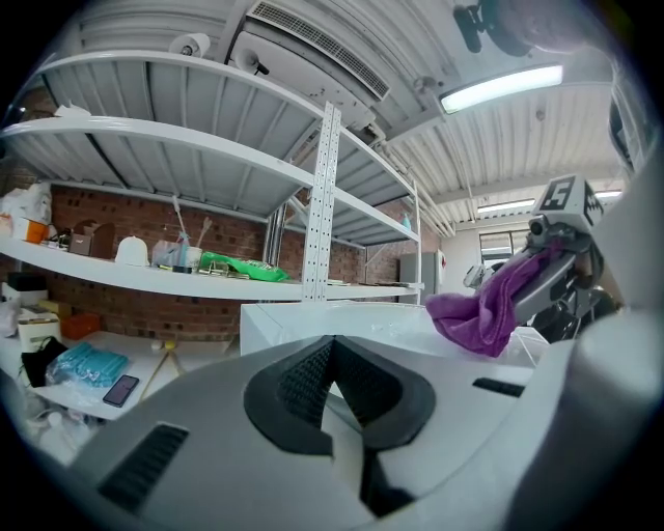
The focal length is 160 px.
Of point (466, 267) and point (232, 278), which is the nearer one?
point (232, 278)

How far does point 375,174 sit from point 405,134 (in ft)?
3.417

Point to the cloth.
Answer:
[479,311]

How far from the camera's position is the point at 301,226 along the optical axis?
3.956 feet

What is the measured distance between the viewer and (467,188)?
236.5 centimetres

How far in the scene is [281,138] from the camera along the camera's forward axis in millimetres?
792

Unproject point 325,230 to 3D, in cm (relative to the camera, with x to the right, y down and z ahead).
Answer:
(-2.6, -12.1, 59.5)

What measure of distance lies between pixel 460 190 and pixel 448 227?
1.219 metres

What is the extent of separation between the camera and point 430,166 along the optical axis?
6.882ft

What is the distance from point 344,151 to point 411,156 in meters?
1.799

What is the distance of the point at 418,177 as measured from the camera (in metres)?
2.440

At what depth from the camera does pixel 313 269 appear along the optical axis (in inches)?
21.77

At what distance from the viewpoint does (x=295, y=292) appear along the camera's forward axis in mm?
503

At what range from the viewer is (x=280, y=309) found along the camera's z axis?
280 millimetres

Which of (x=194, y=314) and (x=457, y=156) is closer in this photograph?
(x=194, y=314)

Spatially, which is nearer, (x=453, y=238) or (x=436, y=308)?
(x=436, y=308)

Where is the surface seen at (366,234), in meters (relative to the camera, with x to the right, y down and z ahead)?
(0.289, -0.226, 1.272)

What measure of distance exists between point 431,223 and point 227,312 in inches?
167.83
